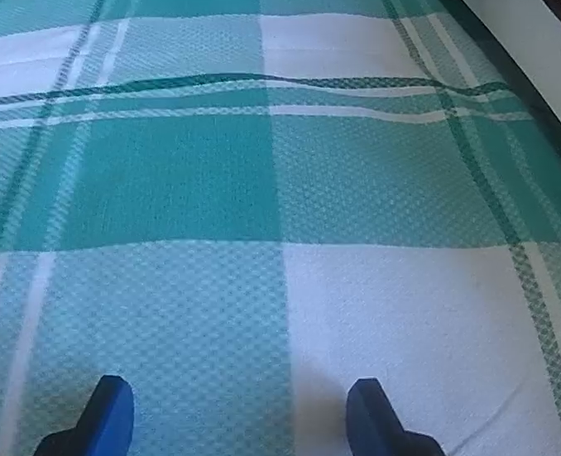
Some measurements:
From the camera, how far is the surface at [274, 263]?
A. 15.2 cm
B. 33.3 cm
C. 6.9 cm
A
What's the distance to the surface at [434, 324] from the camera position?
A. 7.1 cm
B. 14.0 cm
B
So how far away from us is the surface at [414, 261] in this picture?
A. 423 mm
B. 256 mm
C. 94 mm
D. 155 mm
D
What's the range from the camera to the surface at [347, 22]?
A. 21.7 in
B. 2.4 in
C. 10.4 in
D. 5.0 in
C
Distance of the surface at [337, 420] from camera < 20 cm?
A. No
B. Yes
B
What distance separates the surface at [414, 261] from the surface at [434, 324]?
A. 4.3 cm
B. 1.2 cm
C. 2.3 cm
C
